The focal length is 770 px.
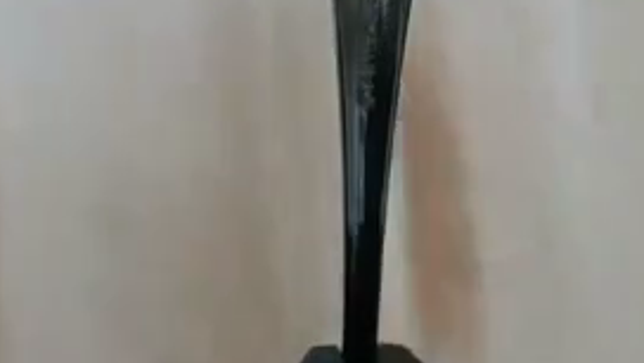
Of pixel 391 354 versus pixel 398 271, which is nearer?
pixel 391 354

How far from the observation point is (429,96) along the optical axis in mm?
175

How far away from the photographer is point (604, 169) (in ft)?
0.59

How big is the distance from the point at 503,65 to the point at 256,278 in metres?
0.07

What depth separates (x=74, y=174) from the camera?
16.1 centimetres

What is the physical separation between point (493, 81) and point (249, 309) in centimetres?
7.5

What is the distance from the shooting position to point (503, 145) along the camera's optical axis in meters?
0.18

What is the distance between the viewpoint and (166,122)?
0.17m

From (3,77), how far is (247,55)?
0.169ft

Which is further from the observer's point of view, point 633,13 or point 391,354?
point 633,13

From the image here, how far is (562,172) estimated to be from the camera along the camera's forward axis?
179 mm

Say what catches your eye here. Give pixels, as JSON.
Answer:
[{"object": "dark-handled utensil", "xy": [372, 55]}]

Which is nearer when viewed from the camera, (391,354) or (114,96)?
(391,354)

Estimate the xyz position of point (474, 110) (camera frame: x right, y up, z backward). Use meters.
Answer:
(0.034, 0.016, -0.176)

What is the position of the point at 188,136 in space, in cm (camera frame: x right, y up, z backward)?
(-2.9, 0.9, -16.6)

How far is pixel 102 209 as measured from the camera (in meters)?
0.16

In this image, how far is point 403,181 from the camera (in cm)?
17.3

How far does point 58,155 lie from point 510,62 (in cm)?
10.2
